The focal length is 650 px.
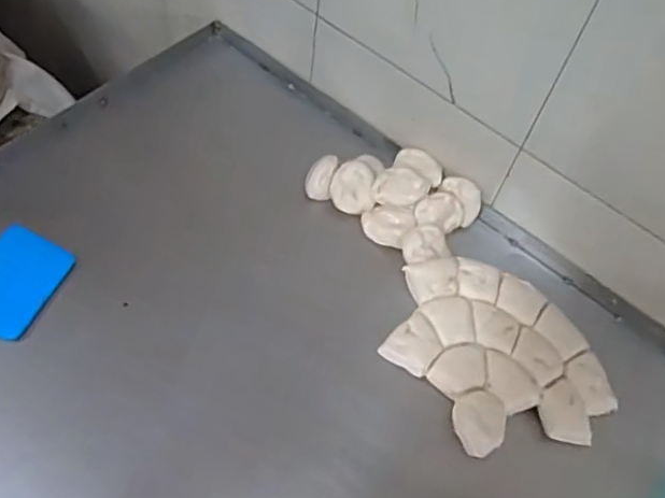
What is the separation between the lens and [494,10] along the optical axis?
62.2 centimetres

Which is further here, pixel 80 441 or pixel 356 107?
pixel 356 107

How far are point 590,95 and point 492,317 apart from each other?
254mm

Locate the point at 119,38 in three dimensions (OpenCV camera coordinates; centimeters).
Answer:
(-37.0, -36.8, 112.6)

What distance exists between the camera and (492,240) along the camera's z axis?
0.80 m

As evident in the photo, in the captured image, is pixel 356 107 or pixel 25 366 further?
pixel 356 107

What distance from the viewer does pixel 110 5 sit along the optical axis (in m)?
1.10

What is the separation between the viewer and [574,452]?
0.65m

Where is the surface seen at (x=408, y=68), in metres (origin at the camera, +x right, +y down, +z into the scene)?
(0.088, -0.209, 0.742)

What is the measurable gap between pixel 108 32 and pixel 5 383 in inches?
28.84

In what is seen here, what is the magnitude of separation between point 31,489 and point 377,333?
36.0cm

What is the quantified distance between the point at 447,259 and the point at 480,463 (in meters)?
0.23

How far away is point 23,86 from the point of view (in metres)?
0.93

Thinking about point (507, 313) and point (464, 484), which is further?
point (507, 313)

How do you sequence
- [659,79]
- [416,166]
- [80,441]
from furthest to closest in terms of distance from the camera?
[416,166] → [80,441] → [659,79]

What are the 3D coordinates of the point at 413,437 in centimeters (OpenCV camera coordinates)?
(8.1, 18.8, 64.5)

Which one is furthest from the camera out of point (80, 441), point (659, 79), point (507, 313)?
point (507, 313)

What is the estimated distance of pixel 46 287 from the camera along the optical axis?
685mm

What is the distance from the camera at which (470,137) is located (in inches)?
29.11

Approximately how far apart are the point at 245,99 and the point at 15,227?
33.0 centimetres

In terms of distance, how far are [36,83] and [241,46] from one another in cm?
31.0

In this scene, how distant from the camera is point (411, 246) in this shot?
2.431 ft

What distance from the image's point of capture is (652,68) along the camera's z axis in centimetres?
53.5
